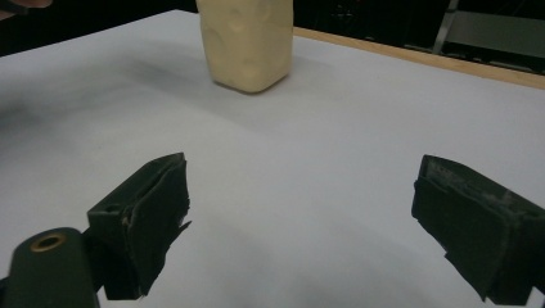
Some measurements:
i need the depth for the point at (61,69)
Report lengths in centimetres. 39.2 centimeters
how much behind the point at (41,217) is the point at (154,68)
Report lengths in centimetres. 18.7 centimeters
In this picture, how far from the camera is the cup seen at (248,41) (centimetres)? 27.4 centimeters
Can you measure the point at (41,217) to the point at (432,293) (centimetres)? 25.8 centimeters
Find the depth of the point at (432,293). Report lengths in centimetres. 15.1 centimeters
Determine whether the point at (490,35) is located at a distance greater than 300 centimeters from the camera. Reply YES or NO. NO
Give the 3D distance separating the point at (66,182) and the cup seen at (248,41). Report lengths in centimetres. 20.2 centimeters
